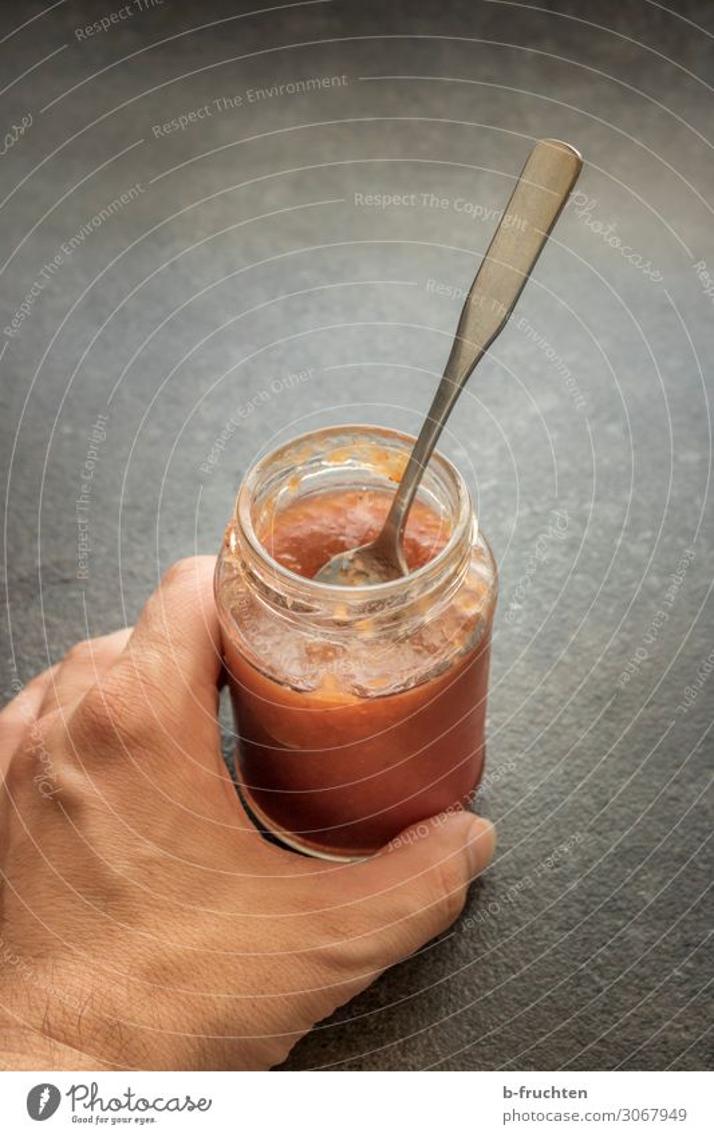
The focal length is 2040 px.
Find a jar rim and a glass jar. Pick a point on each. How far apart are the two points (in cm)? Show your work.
Jar rim: pixel (358, 589), depth ≈ 50.4 cm
Glass jar: pixel (352, 655), depth ≈ 52.7 cm
Offset across the image ≈ 1.7 cm
Depth offset = 52.7 - 50.4 = 2.3 cm
Straight-line distance = sqrt(offset across the image^2 + depth offset^2) = sqrt(1.7^2 + 2.3^2) = 2.9 cm
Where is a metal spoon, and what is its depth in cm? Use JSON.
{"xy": [472, 343], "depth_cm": 50.4}
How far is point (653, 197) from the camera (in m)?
0.745
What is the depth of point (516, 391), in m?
0.704
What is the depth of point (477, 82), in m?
0.785
